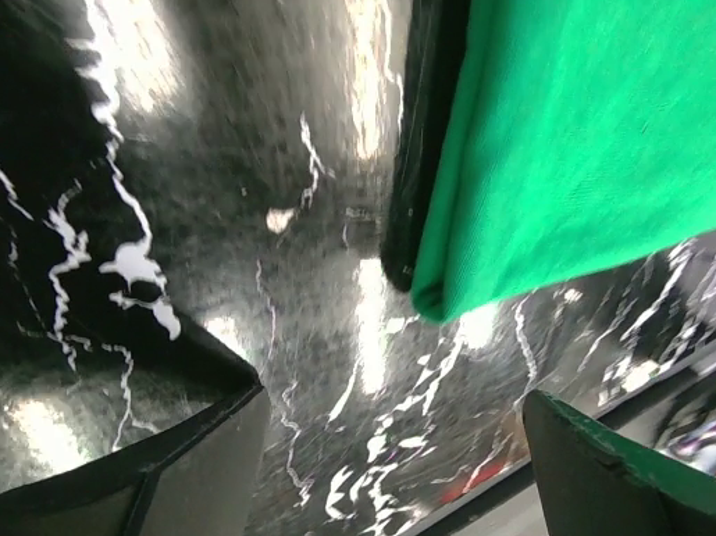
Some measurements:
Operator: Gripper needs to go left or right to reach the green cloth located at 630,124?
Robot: right
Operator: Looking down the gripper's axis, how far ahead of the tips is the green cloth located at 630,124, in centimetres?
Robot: 6.0 centimetres
